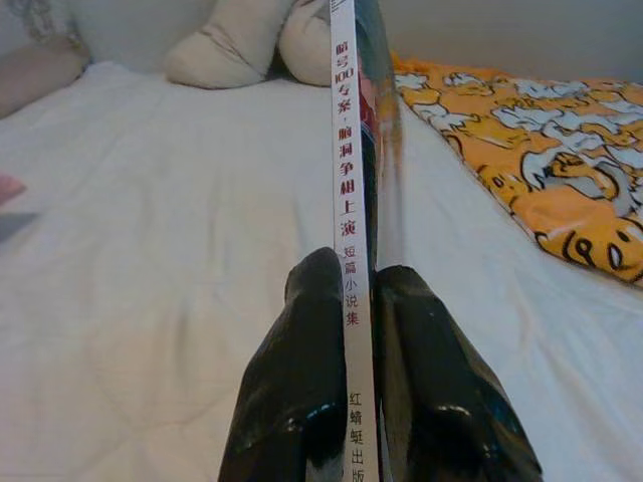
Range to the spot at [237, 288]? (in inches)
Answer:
14.4 inches
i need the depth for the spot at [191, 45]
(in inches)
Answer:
35.3 inches
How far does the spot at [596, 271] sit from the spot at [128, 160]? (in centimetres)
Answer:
60.2 centimetres
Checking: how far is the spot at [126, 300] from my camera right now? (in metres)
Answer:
0.342 metres
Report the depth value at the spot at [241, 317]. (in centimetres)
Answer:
33.6 centimetres
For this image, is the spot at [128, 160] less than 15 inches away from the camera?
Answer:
no
